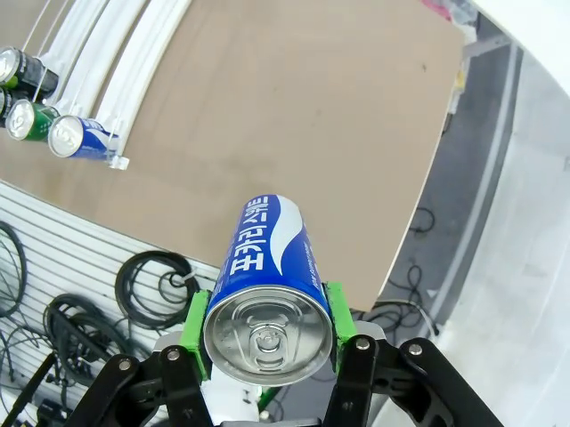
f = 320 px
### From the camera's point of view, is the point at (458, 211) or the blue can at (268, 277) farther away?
the point at (458, 211)

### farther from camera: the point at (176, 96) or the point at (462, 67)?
the point at (462, 67)

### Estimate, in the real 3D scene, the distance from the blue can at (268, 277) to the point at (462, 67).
1.85 metres

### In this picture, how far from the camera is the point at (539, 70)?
1.31 metres

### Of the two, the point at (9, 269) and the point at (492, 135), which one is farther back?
the point at (492, 135)

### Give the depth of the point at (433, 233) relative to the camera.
1.53 metres

